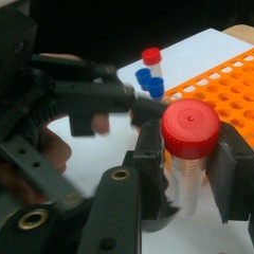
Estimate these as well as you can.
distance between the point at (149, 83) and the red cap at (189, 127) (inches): 6
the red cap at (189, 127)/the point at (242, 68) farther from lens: point at (242, 68)
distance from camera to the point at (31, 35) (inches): 5
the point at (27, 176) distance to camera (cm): 11
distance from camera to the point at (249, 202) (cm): 7
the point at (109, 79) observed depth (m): 0.16
